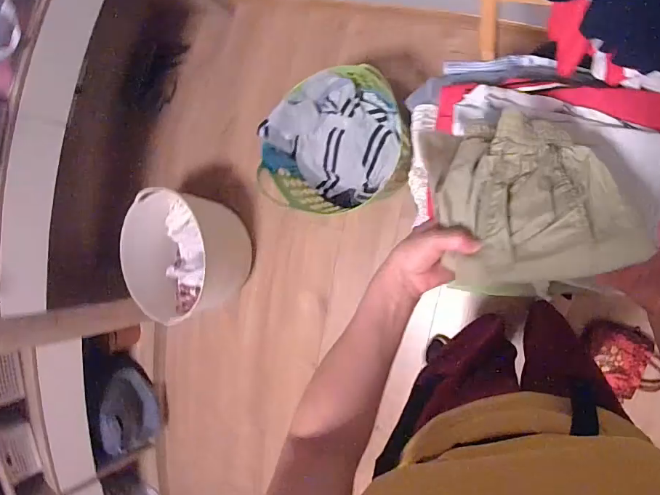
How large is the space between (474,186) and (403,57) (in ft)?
3.161

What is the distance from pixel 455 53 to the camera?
3.968 feet

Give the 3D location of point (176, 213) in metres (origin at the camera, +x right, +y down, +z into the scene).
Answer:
(-0.516, -0.095, 1.418)

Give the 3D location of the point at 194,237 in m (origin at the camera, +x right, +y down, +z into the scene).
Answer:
(-0.456, -0.021, 1.441)

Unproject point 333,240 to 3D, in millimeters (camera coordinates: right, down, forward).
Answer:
(10, -23, 1397)

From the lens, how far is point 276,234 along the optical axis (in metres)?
1.474

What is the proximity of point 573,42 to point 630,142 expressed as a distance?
180mm

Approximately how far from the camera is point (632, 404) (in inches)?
40.89

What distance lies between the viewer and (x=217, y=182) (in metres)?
1.573

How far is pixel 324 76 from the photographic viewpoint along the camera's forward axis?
1.119 metres

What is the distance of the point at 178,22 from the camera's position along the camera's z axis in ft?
4.637

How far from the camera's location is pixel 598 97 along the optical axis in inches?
22.32

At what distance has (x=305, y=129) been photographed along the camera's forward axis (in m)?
1.190

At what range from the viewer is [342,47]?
4.398ft
